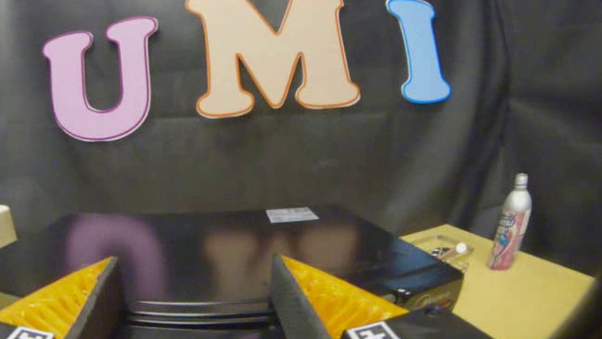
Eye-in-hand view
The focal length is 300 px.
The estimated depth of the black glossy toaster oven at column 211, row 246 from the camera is 22 cm.
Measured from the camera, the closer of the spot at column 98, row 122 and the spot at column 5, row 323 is the spot at column 5, row 323.
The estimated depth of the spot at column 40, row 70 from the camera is 46 cm.
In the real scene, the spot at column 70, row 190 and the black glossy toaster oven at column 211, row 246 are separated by 52 cm, point to point.
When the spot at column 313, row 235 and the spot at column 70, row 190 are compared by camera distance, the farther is the spot at column 70, row 190.
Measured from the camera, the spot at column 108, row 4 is 48 cm away.
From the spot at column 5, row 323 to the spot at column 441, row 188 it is 81 cm.
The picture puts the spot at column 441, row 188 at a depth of 72 cm.
